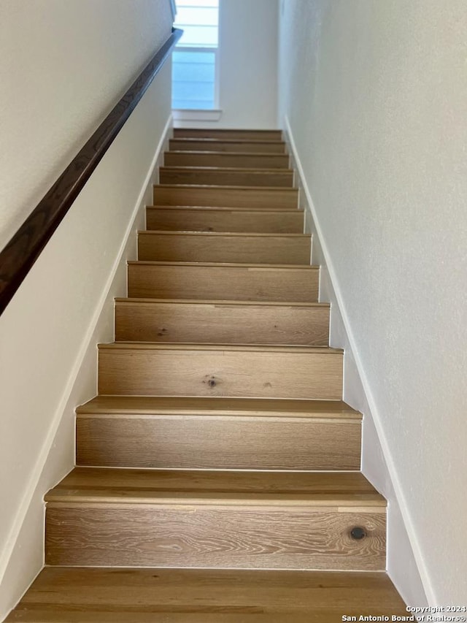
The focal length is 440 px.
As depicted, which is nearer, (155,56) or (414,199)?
(414,199)

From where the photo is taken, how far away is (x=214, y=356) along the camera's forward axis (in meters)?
1.55

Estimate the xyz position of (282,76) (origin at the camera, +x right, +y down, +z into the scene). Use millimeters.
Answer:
(416, -2013, 3766)

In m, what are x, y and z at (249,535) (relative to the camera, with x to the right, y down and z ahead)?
(0.04, 0.57, 1.12)

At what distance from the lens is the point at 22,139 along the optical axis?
968 mm

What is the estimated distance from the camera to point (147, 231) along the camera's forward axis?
2188 mm

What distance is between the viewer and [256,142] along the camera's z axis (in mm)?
3258

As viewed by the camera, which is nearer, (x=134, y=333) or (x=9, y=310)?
(x=9, y=310)

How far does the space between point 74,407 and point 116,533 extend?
39 cm

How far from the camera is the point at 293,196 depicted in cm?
257

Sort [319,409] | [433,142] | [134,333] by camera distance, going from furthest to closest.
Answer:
[134,333], [319,409], [433,142]

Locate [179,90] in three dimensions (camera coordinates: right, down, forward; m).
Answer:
(-0.54, -2.22, 4.43)

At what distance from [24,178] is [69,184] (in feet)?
0.32

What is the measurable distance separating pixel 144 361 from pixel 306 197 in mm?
1320

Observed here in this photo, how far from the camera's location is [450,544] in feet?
2.79

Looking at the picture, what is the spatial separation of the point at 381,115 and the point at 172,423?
1.08 m

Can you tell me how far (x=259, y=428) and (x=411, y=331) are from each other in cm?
56

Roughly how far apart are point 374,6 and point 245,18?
364 centimetres

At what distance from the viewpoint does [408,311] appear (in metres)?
1.03

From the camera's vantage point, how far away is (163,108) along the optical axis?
2.93 metres

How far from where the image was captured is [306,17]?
248 centimetres

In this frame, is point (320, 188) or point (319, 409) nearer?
point (319, 409)

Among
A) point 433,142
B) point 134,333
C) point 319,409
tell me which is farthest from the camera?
point 134,333
